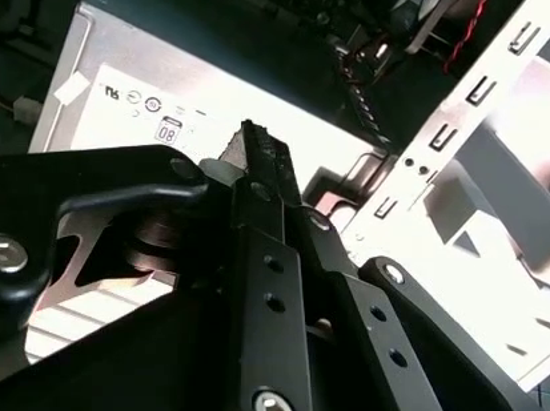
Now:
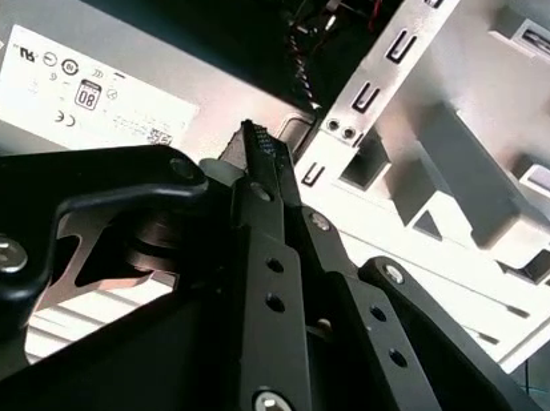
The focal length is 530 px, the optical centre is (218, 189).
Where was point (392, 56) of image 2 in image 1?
[471, 99]
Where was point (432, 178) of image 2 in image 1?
[471, 197]
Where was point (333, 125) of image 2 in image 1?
[409, 162]
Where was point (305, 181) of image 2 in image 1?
[377, 214]
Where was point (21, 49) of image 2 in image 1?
[107, 88]
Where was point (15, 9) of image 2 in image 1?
[103, 51]
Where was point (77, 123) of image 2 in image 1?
hidden
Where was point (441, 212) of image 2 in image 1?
[481, 231]
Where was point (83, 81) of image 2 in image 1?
[164, 118]
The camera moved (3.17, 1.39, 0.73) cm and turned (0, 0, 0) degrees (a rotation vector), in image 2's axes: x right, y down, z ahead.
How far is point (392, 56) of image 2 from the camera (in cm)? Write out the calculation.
Match in image 1: (471, 99)
Lens distortion: small
Corrected for the turn = (471, 99) rotated by (0, 0, 0) degrees = (471, 99)
Parallax in x = 471 − 392 = 79 px
Pixels from centre = 471 − 218 = 253 px
Depth = (focal length × move right − pixels from centre × move ahead) ÷ parallax = (530 × 3.17 − 253 × 0.73) ÷ 79 = (1680.1 − 184.69) ÷ 79 = 1495.41 ÷ 79 = 18.9 cm
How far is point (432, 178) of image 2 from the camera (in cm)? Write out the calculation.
Match in image 1: (471, 197)
Lens distortion: small
Corrected for the turn = (471, 197) rotated by (0, 0, 0) degrees = (471, 197)
Parallax in x = 471 − 432 = 39 px
Pixels from centre = 471 − 218 = 253 px
Depth = (focal length × move right − pixels from centre × move ahead) ÷ parallax = (530 × 3.17 − 253 × 0.73) ÷ 39 = (1680.1 − 184.69) ÷ 39 = 1495.41 ÷ 39 = 38.3 cm
